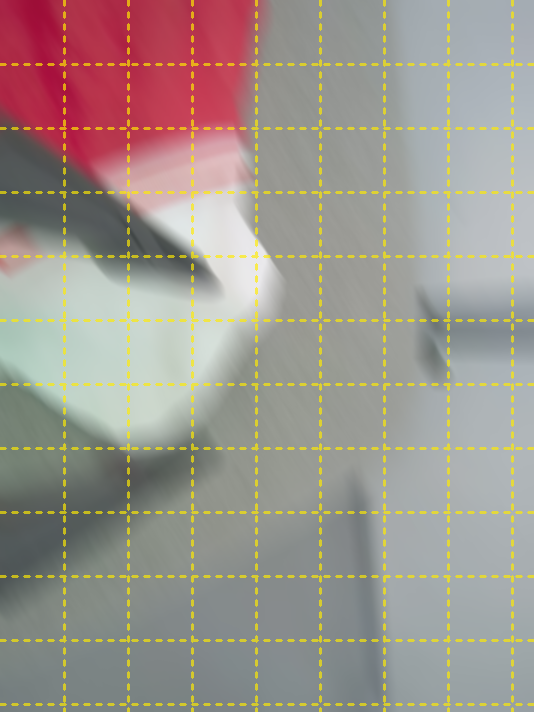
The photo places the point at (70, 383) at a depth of 15.3 cm.
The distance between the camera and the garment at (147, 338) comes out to 16.3 cm.
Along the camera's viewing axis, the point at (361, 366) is 26.6 cm out.
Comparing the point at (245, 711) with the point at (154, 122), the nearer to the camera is the point at (154, 122).
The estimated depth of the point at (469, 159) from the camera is 37.3 cm.
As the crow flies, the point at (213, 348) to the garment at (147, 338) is 3.0 cm.
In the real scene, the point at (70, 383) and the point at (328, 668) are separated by 96.4 cm, point to point.
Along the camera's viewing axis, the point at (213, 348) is 17.4 cm out.
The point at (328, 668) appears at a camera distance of 79.8 cm.
